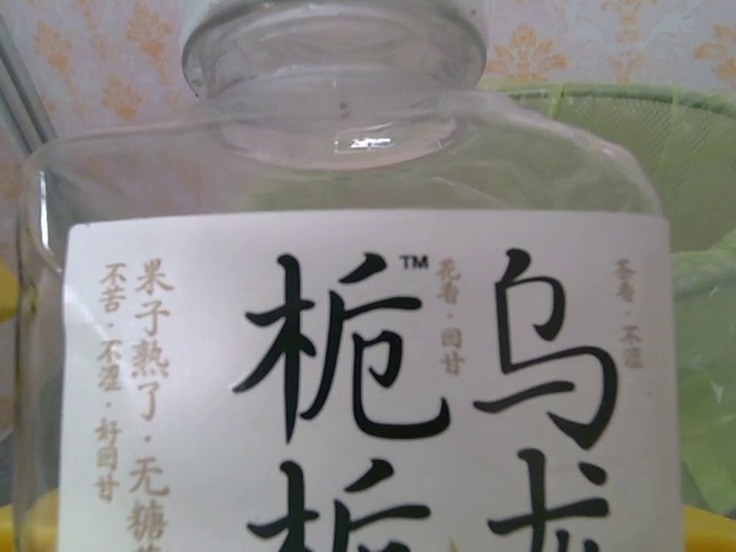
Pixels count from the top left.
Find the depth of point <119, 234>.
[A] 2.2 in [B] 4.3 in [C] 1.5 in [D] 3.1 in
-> A
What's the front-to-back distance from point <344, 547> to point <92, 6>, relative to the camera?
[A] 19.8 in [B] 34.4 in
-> A
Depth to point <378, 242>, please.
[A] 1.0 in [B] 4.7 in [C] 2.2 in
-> C
